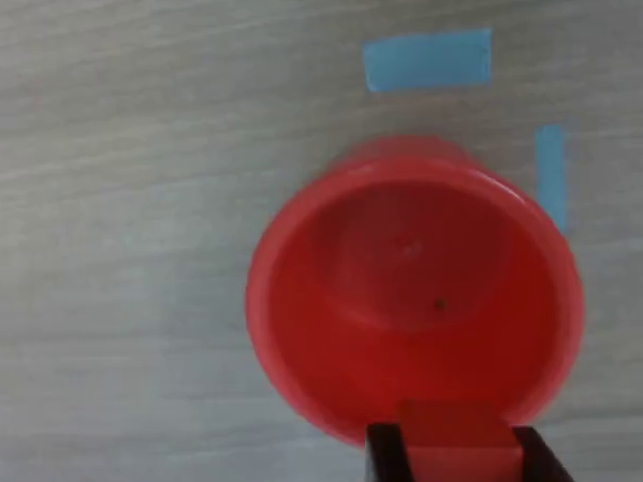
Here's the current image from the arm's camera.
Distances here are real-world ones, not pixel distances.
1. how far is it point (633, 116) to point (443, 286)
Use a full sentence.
The straight-line distance between point (633, 116) and point (443, 286) is 9.0 centimetres.
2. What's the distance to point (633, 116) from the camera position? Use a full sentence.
The range from the camera to point (633, 116) is 23.3 centimetres.
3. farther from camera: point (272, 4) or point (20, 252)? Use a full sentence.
Checking point (272, 4) against point (20, 252), the farther from the camera turns out to be point (20, 252).
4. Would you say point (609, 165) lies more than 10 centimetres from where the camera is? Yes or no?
yes
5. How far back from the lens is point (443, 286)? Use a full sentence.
From where the picture was taken, point (443, 286) is about 25.5 centimetres away.
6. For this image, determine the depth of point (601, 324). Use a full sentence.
Point (601, 324) is at a depth of 26.2 centimetres.
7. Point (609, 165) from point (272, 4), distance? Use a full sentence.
Measured in 3D, the distance from point (609, 165) to point (272, 4) is 13.4 centimetres.
